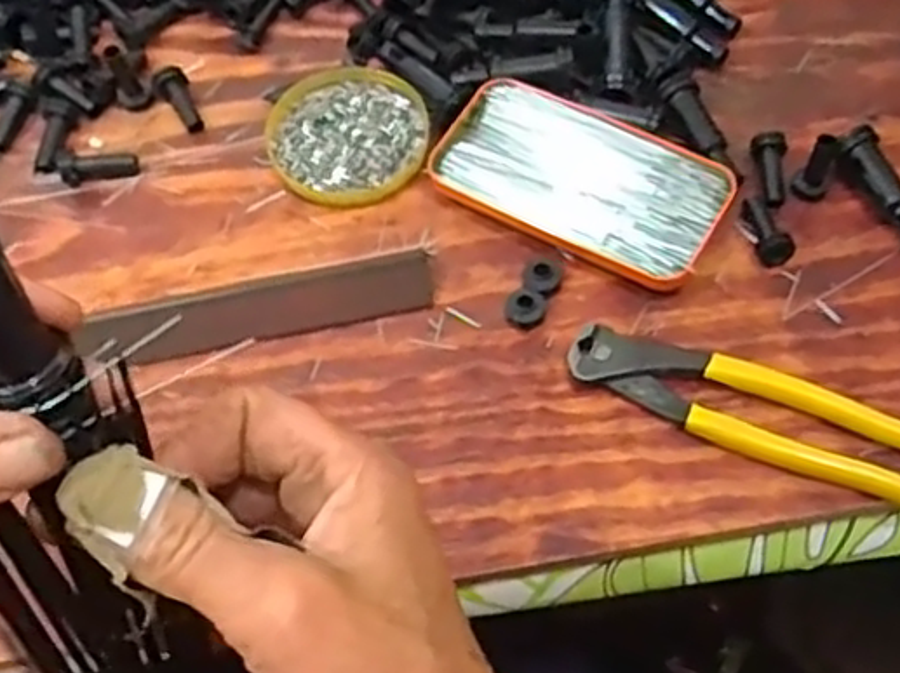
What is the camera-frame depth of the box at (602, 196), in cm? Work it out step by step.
Edge pixels: (450, 125), (710, 241)
True size across the line of sight ≈ 14.4 cm
Size in pixels = √((710 - 450)² + (241 - 125)²) = 285 px
Focal length ≈ 1020 px
Depth = focal length · true size / size in pixels = 1020 · 14.4 / 285 = 51.5 cm
